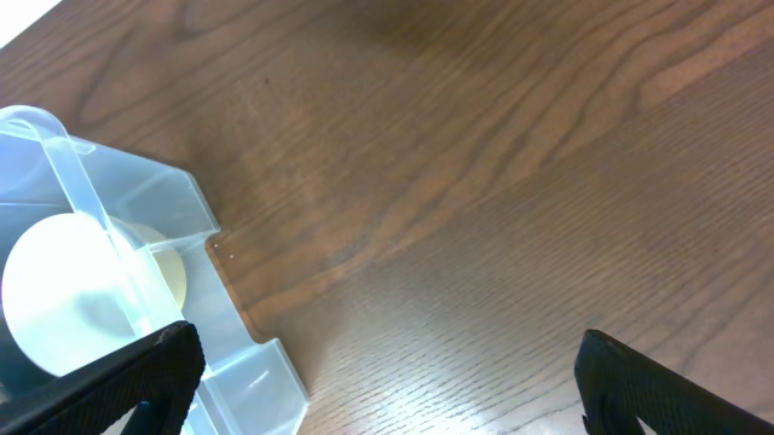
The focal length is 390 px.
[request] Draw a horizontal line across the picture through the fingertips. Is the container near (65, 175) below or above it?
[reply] above
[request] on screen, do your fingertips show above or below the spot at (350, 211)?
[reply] below
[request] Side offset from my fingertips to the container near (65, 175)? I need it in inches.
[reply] left by 6.7 in
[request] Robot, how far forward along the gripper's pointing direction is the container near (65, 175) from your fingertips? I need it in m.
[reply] 0.126 m
